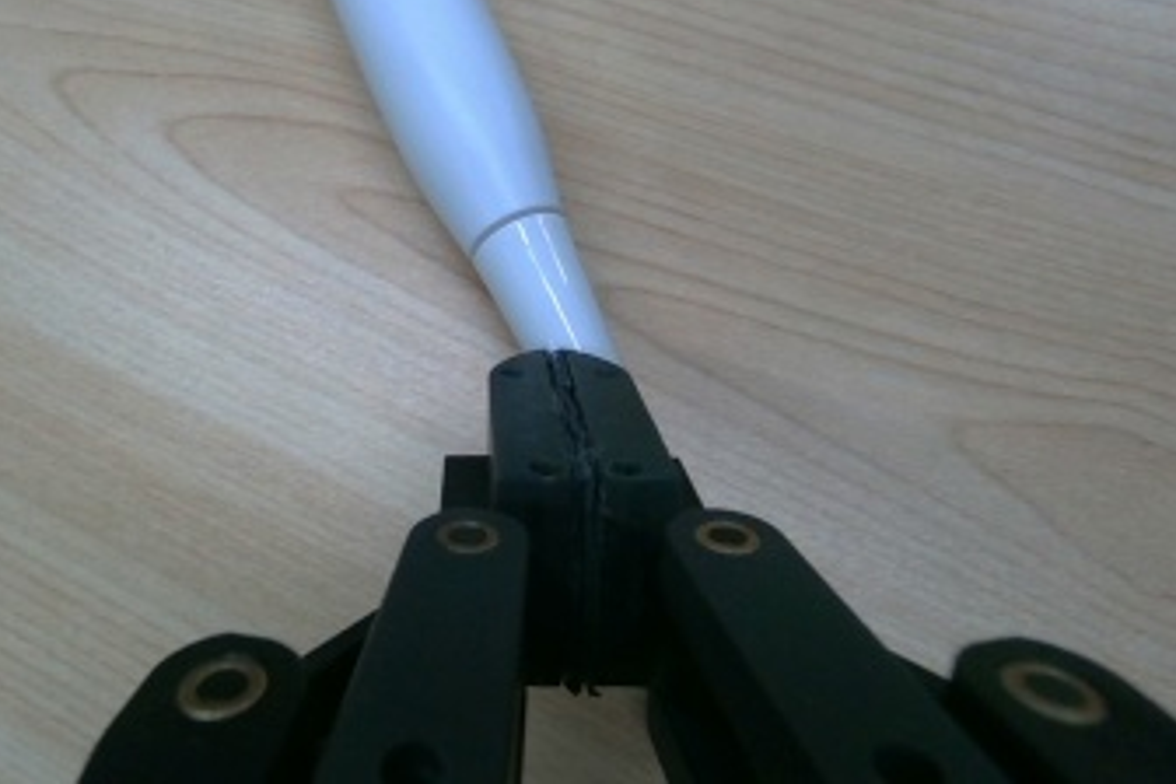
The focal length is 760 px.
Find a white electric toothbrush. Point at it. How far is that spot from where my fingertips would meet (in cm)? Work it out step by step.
Where the fingertips would meet: at (548, 408), depth ≈ 11.2 cm
White electric toothbrush: at (446, 85), depth ≈ 12.6 cm
Forward = object depth - fingertip depth = 12.6 - 11.2 = 1.4 cm
Right of the fingertips ≈ -1.6 cm
Down from the fingertips ≈ -5.3 cm
Distance = √(forward² + right² + down²) = √(1.4² + (-1.6)² + (-5.3)²) = 5.7 cm
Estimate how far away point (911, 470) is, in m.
0.116
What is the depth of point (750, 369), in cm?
12.3
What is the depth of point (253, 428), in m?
0.127
